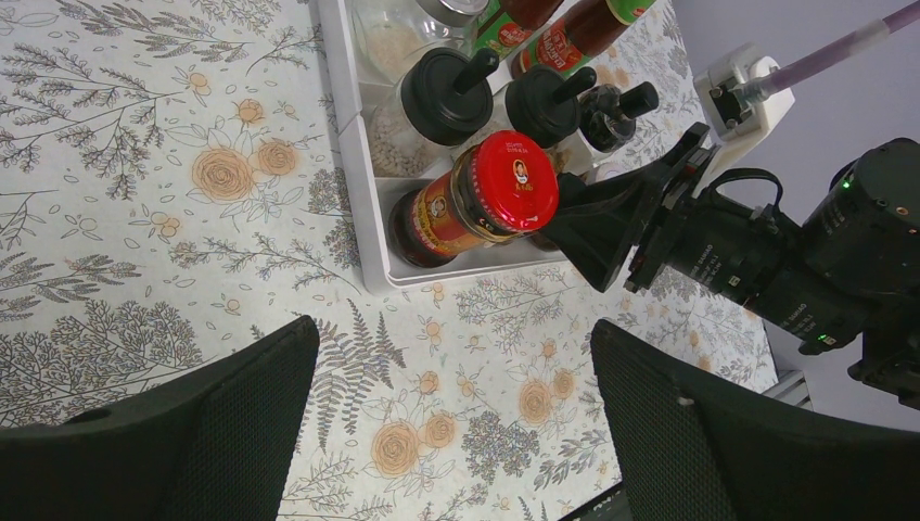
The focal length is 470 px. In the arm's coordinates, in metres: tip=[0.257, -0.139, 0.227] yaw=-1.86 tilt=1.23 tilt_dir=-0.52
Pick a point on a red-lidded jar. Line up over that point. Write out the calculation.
Red-lidded jar: at (489, 201)
Where the gripper would land: (286, 366)
Gap right in the picture ≈ 0.074 m
Gap up in the picture ≈ 0.091 m
Picture right, in the arm's axes = (cos(yaw), sin(yaw)) = (cos(-1.86), sin(-1.86)) = (-0.285, -0.958)
Picture up, in the arm's axes = (-sin(yaw), cos(yaw)) = (0.958, -0.285)
Move = gap right · picture right + gap up · picture up = 0.074 · (-0.285, -0.958) + 0.091 · (0.958, -0.285) = (0.066, -0.097) m
New position = tip + move = (0.257, -0.139) + (0.066, -0.097) = (0.323, -0.236) m
Distance to move = √(0.066² + (-0.097)²) = 0.117 m
Already lined up (within 0.02 m)? 0.117 ≥ 0.02, so no
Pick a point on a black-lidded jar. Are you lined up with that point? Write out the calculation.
Black-lidded jar: at (435, 109)
Where the gripper would land: (286, 366)
Gap right in the picture ≈ 0.050 m
Gap up in the picture ≈ 0.159 m
Picture right, in the arm's axes = (cos(yaw), sin(yaw)) = (cos(-1.86), sin(-1.86)) = (-0.285, -0.958)
Picture up, in the arm's axes = (-sin(yaw), cos(yaw)) = (0.958, -0.285)
Move = gap right · picture right + gap up · picture up = 0.050 · (-0.285, -0.958) + 0.159 · (0.958, -0.285) = (0.138, -0.093) m
New position = tip + move = (0.257, -0.139) + (0.138, -0.093) = (0.395, -0.232) m
Distance to move = √(0.138² + (-0.093)²) = 0.166 m
Lined up (within 0.02 m)? 0.166 ≥ 0.02, so no
